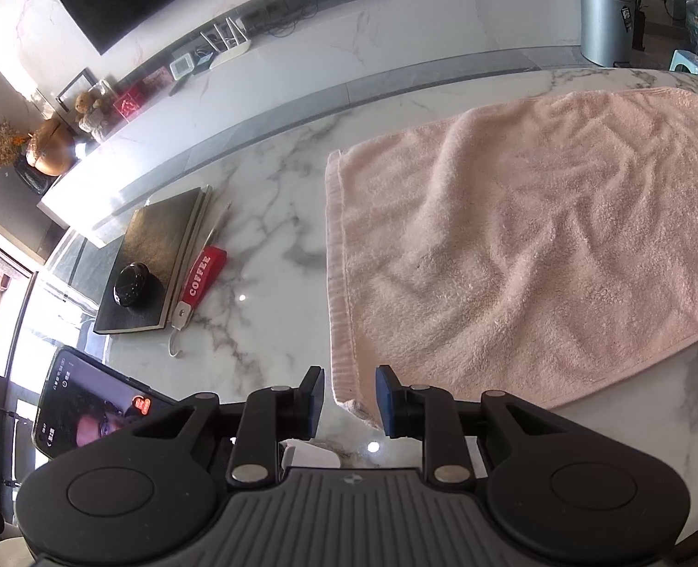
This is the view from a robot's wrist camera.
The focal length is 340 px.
Can you measure pixel <140, 324> to the towel at <520, 243>?
roughly 39.1 cm

Tell me if the towel at <520, 243> is beyond 49 cm from the camera. True or false?
False.

Now find how far pixel <353, 189> is from pixel <178, 299>.
approx 22.7 cm

Which lies at a shorter distance from the camera: pixel <464, 343> or pixel <353, 189>?
Pixel <464, 343>, I think.

